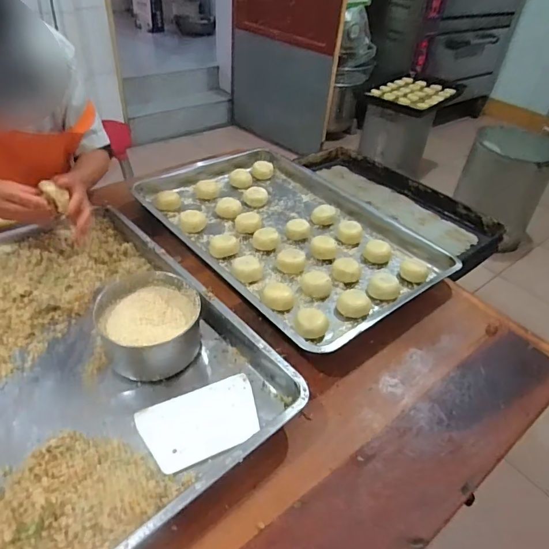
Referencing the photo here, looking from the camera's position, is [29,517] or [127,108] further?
[127,108]

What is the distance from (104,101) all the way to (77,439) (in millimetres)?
2309

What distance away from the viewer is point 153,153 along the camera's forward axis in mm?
2581

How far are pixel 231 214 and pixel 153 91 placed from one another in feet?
6.621

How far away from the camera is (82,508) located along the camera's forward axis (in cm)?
44.8

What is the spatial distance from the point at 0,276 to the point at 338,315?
0.547m

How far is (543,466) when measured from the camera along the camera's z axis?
1157 mm

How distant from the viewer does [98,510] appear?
440mm

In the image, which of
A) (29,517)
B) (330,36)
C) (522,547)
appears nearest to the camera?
(29,517)

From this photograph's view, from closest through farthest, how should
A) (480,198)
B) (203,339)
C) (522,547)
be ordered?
(203,339), (522,547), (480,198)

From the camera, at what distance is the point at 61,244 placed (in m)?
0.786

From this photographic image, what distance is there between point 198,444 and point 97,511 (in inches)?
5.03

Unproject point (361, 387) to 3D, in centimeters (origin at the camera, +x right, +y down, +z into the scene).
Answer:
(12.4, 16.2, 62.0)

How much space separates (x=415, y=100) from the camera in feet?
6.728

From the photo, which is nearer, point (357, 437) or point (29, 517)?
point (29, 517)

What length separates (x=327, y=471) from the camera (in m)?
0.531

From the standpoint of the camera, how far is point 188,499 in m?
0.438

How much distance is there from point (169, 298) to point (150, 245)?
0.150 meters

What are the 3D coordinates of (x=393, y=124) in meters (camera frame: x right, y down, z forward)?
(0.532, -0.672, 1.945)

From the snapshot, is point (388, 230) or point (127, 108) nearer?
point (388, 230)

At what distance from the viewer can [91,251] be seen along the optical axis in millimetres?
770

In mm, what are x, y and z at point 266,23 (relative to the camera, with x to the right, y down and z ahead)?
(-44, -1409, 2431)

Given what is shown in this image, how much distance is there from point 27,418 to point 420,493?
0.498 m
